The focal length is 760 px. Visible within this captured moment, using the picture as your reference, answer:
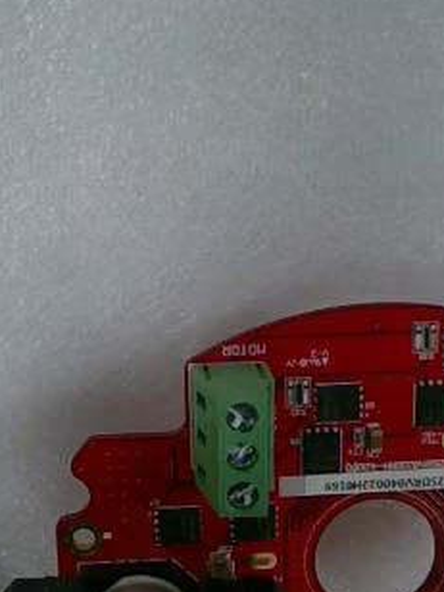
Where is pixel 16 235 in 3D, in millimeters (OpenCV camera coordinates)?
(-29, -9, 105)

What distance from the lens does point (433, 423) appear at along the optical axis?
4.78 inches

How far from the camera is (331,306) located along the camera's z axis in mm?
122

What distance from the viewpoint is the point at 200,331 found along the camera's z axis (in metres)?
0.118

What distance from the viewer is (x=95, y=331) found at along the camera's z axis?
0.113m

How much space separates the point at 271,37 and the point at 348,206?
0.028 m

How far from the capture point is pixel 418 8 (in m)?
0.108

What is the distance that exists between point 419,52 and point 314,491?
68 millimetres

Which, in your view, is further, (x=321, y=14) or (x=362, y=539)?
(x=362, y=539)

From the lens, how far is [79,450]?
0.117 m

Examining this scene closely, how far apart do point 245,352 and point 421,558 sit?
46 millimetres

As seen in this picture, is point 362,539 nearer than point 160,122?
No

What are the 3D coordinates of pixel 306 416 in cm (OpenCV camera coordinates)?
(1.3, 1.8, 11.8)

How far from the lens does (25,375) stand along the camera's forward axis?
0.372 feet

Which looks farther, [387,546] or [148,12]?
[387,546]

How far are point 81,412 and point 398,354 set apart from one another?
0.049 m

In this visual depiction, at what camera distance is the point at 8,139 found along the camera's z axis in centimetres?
10.0

